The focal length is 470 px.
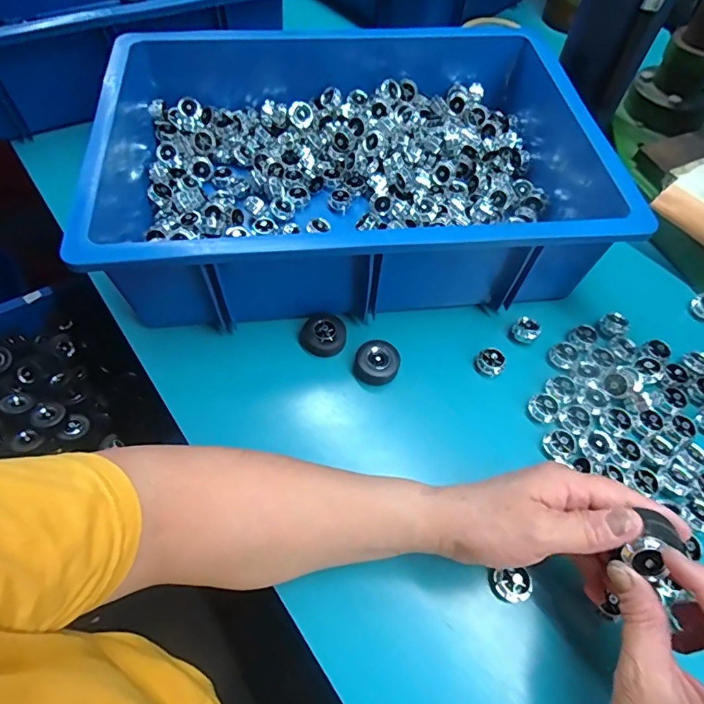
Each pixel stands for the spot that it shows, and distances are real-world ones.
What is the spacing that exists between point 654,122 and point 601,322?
307mm

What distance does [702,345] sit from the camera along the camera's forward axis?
18.24 inches

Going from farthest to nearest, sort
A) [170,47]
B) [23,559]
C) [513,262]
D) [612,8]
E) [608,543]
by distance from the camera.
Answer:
[170,47]
[612,8]
[513,262]
[608,543]
[23,559]

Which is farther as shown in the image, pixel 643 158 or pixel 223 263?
pixel 643 158

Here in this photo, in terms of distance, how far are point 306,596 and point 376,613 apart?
5.0 centimetres

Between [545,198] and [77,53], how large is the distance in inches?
24.27

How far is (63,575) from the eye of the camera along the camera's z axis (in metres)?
0.240

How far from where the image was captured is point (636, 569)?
266 millimetres

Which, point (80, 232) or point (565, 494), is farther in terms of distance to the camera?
point (80, 232)

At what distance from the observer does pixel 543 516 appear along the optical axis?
26.7cm

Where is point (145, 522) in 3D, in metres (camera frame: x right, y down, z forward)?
(-0.125, 0.104, 0.289)

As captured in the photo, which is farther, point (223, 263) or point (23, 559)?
point (223, 263)

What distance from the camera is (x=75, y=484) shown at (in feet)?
0.855

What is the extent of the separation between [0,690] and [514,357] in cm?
40.5

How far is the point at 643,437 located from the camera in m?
0.386

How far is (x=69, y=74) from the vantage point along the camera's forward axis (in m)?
0.658

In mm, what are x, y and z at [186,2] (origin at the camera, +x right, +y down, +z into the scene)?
(-193, -407, 553)

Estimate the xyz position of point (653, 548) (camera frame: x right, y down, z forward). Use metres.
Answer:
(0.166, 0.108, 0.262)

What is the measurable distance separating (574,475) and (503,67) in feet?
1.644

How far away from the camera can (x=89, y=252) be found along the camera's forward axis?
344 millimetres

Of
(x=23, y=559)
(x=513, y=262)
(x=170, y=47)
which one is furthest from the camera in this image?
(x=170, y=47)

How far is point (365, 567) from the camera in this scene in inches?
12.86

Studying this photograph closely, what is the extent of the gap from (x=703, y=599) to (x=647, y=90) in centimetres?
58.7
